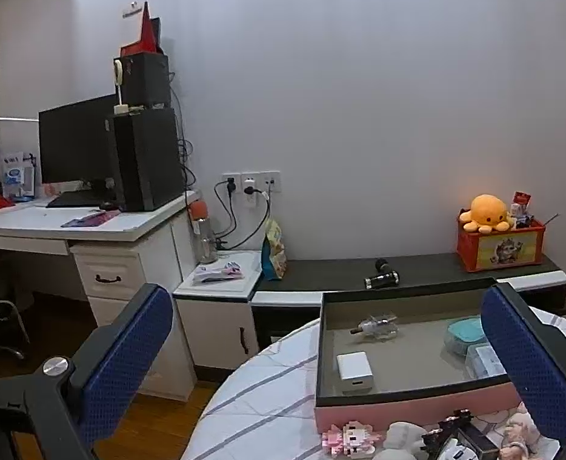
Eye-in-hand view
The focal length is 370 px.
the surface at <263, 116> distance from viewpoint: 1.44 meters
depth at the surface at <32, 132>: 1.74 meters
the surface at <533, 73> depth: 1.17 meters
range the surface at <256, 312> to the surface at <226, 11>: 1.19 meters
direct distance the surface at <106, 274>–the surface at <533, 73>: 1.80 meters
